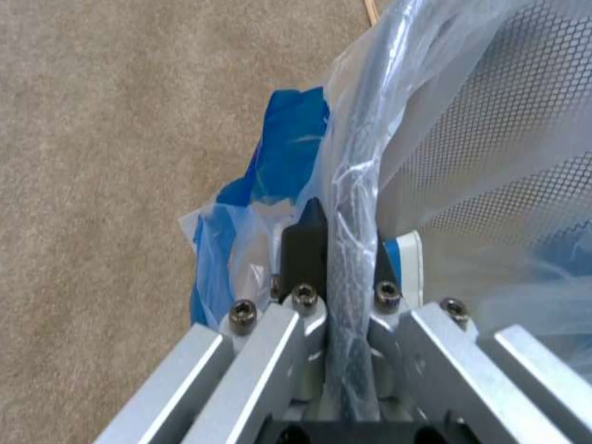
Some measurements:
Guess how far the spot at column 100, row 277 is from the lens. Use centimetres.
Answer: 36.5 centimetres
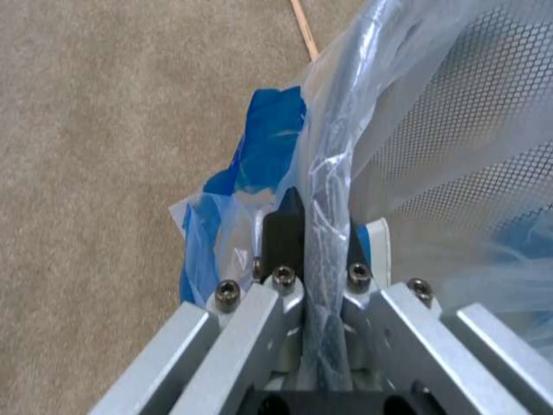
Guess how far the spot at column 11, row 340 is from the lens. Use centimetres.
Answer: 32.5 centimetres
